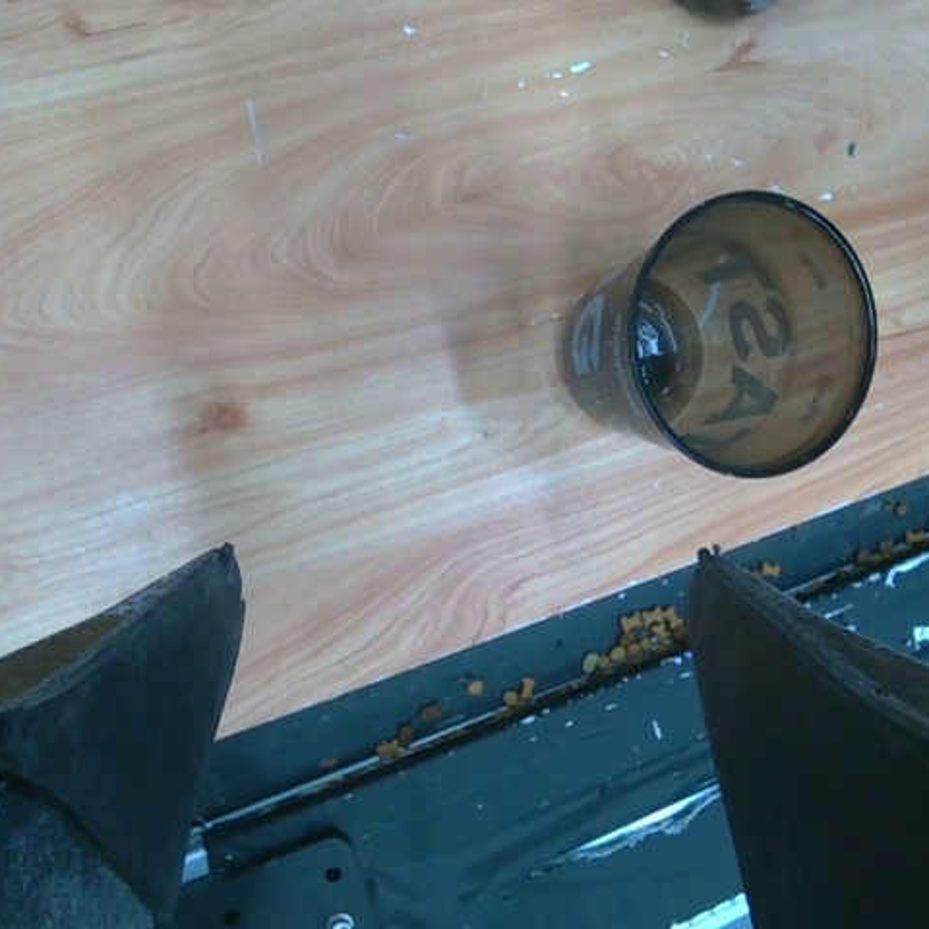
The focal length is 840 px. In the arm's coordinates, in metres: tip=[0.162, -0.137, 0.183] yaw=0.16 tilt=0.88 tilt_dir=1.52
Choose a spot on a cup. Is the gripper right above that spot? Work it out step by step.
Cup: at (720, 347)
Going straight down, the gripper lands at: (346, 500)
Offset right in the picture ≈ 0.144 m
Offset up in the picture ≈ 0.062 m
Picture right, in the arm's axes = (cos(yaw), sin(yaw)) = (cos(0.16), sin(0.16)) = (0.987, 0.159)
Picture up, in the arm's axes = (-sin(yaw), cos(yaw)) = (-0.159, 0.987)
Move = offset right × picture right + offset up × picture up = 0.144 × (0.987, 0.159) + 0.062 × (-0.159, 0.987) = (0.132, 0.084) m
New position = tip + move = (0.162, -0.137) + (0.132, 0.084) = (0.294, -0.053) m
Distance to move = √(0.132² + 0.084²) = 0.156 m
Lined up (within 0.02 m)? 0.156 ≥ 0.02, so no
